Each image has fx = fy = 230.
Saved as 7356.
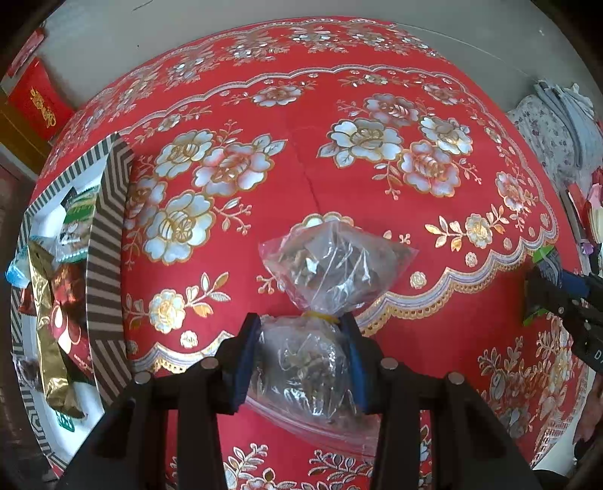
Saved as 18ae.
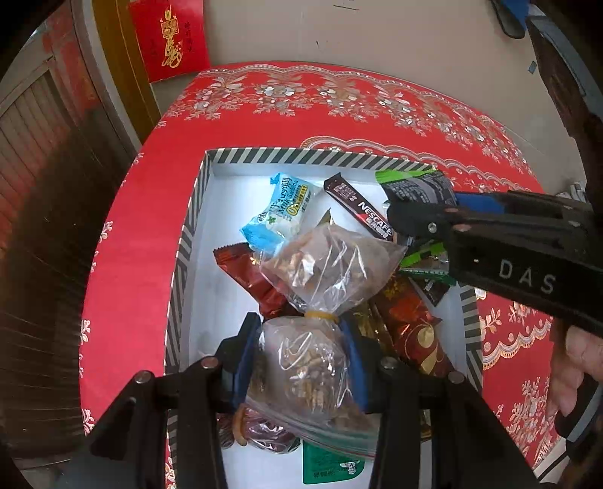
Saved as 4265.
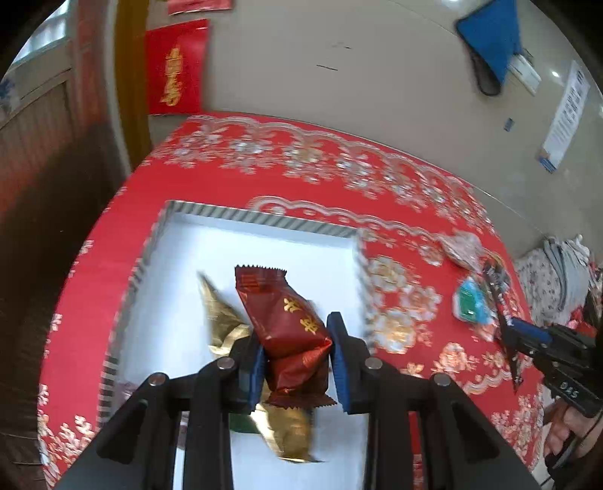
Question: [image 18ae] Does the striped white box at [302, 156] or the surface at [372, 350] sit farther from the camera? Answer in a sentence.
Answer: The striped white box at [302, 156] sits farther back.

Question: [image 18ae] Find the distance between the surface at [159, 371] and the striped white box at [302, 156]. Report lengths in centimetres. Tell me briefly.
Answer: Around 21.7 cm, point to point.

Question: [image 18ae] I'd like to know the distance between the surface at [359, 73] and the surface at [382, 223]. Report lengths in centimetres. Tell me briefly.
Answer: Around 41.4 cm, point to point.

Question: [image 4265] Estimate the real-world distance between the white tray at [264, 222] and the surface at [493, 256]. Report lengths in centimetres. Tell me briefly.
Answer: Approximately 49.6 cm.

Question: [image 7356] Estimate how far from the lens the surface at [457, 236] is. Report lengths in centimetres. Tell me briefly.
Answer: About 13.8 cm from the camera.

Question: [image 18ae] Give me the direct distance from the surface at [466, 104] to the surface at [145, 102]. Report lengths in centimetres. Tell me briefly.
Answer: Approximately 85.5 cm.

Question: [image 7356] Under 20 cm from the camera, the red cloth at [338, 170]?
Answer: yes

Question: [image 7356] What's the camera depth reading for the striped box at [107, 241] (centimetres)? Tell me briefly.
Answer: Looks like 12.7 cm.

